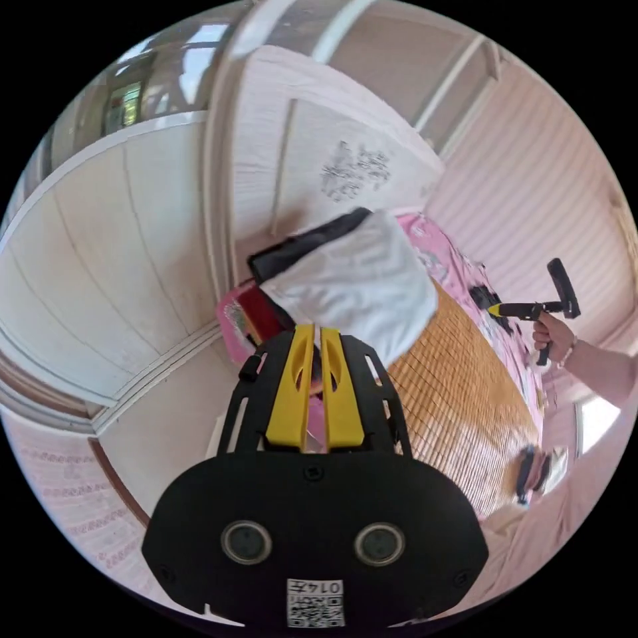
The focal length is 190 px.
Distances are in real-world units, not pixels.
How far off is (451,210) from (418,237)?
2.995 feet

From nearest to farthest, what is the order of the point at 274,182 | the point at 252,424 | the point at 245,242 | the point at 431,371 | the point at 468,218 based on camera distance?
the point at 252,424, the point at 274,182, the point at 245,242, the point at 431,371, the point at 468,218

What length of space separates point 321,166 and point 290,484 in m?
0.654

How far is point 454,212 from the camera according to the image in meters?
1.515

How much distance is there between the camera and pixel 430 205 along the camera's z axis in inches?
64.17

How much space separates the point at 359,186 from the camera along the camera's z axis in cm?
65.0

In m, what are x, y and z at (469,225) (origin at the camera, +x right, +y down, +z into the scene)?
(1.610, -1.086, 1.476)

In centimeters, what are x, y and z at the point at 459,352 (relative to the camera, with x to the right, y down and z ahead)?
(67.5, 12.9, 76.4)

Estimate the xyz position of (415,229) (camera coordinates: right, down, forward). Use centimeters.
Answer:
(79.1, -80.3, 133.2)

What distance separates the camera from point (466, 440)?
54.0 centimetres

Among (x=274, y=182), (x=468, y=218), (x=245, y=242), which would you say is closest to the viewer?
(x=274, y=182)

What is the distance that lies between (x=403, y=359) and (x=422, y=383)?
0.117 metres

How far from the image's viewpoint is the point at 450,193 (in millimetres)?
1414

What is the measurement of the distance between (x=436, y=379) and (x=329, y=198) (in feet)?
2.623

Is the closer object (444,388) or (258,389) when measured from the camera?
(258,389)

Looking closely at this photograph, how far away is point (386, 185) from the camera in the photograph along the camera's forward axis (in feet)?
2.531

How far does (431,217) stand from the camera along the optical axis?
171.2 cm

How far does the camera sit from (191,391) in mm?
855

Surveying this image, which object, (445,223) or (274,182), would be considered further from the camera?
(445,223)

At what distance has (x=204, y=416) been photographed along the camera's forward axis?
81.0 cm

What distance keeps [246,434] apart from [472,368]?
41.70 inches

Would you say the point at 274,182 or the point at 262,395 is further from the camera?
the point at 274,182

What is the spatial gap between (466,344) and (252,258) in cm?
104.1
